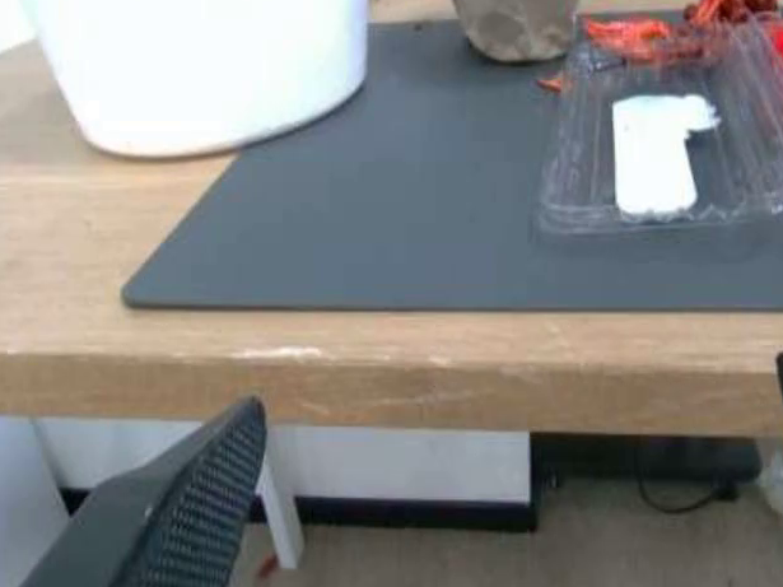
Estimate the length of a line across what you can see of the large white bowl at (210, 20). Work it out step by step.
True size ~ 18.6 cm
Endpoints: (40, 42), (369, 0)
Size in the image = sqrt((369 - 40)**2 + (42 - 0)**2) = 332 px
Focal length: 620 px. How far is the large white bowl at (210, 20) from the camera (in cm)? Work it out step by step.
Distance = focal length * true size / size in the image = 620 * 18.6 / 332 = 34.7 cm
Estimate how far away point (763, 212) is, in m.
0.230
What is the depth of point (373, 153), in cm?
34.0
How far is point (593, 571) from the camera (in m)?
1.055
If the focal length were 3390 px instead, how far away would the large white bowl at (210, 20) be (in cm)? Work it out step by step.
Distance = focal length * true size / size in the image = 3390 * 18.6 / 332 = 189.9 cm
